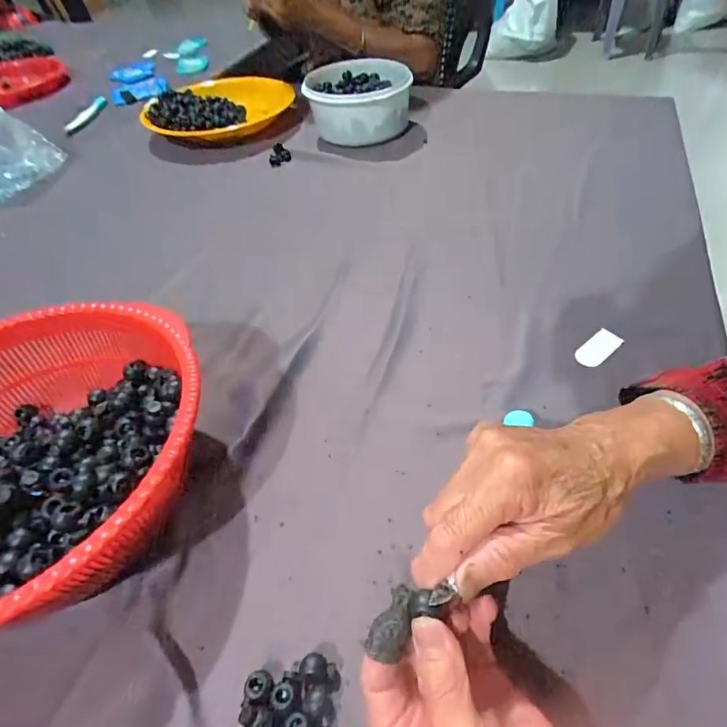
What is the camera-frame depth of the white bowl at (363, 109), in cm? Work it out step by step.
Edges: (300, 92), (410, 92)
True span across the view ≈ 16.9 cm
Apparent span = 410 − 300 = 110 px
Focal length ≈ 470 px
Depth = focal length × true span / apparent span = 470 × 16.9 / 110 = 72.2 cm
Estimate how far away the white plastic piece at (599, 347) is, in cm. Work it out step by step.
Edges: (580, 364), (615, 334)
True span across the view ≈ 4.1 cm
Apparent span = √((615 − 580)² + (364 − 334)²) = 46 px
Depth = focal length × true span / apparent span = 470 × 4.1 / 46 = 41.9 cm
